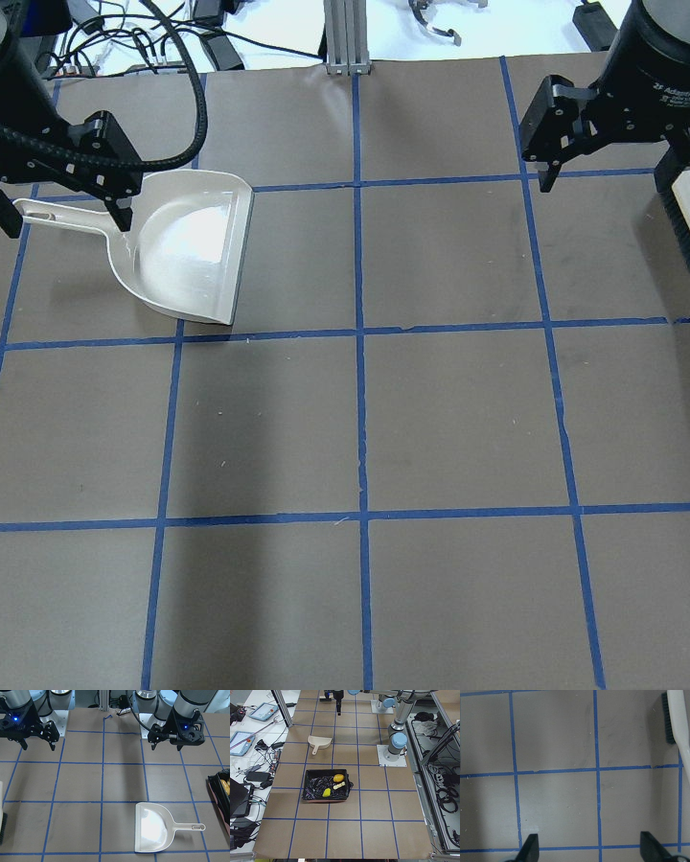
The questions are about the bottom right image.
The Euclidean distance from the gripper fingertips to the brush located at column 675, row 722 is 40.5 cm.
